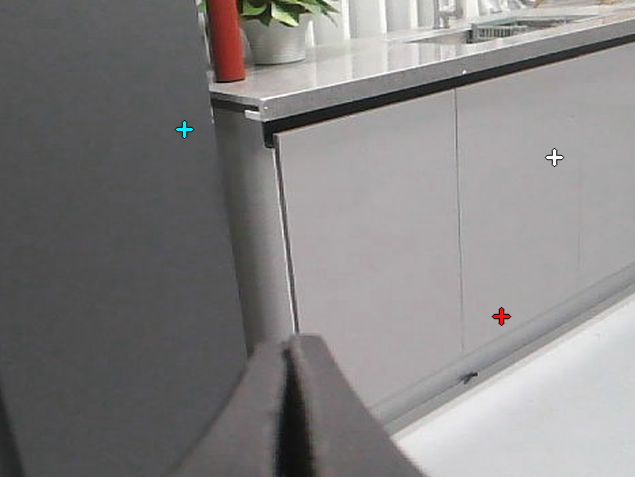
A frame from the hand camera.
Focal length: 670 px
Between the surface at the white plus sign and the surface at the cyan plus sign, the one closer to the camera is the surface at the cyan plus sign.
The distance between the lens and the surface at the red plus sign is 175 cm.
